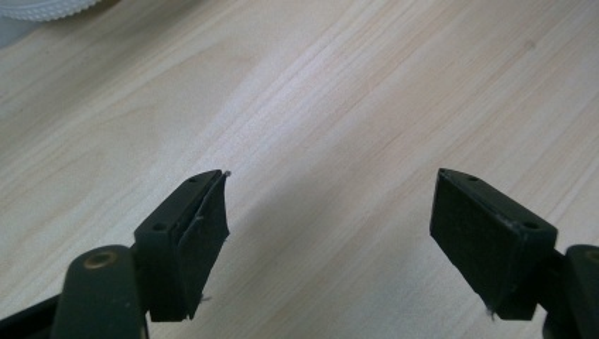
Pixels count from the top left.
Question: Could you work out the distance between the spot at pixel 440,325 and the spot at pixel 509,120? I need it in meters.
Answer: 0.106 meters

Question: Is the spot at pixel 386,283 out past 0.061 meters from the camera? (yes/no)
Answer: yes

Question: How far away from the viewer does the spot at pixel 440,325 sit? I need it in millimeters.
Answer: 138 millimeters

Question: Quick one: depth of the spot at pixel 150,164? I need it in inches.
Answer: 5.5 inches

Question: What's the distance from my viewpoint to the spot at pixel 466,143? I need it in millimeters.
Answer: 151 millimeters

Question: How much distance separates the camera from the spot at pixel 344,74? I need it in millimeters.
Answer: 153 millimeters

